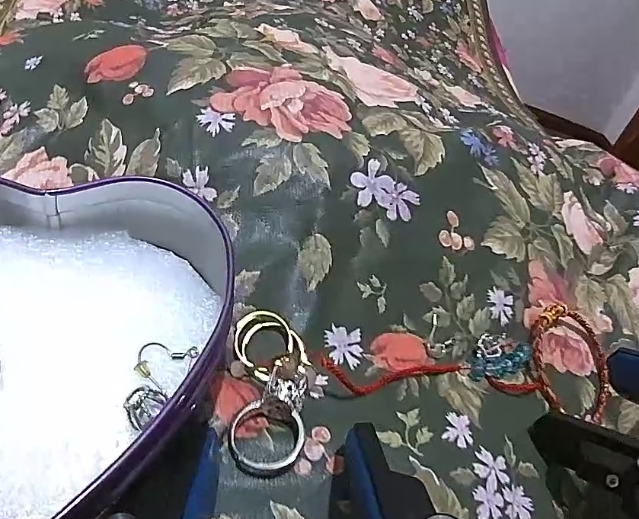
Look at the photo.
Compare the depth of point (280, 273) and point (286, 105); which is closer to the camera? Answer: Of point (280, 273) and point (286, 105), the lower depth value goes to point (280, 273).
Compare the depth of point (295, 47) and point (279, 379); which is closer to the camera? Answer: Of point (295, 47) and point (279, 379), the lower depth value goes to point (279, 379).
Compare the depth of point (186, 33) and point (176, 139); which is closer to the camera? Answer: Of point (186, 33) and point (176, 139), the lower depth value goes to point (176, 139).
How far is point (535, 250) from where the picture was taken? Answer: The estimated depth of point (535, 250) from the camera is 20.9 cm.
how far is it point (279, 379) to point (186, 33) Answer: Point (186, 33) lies at a distance from point (279, 379) of about 17.6 cm.
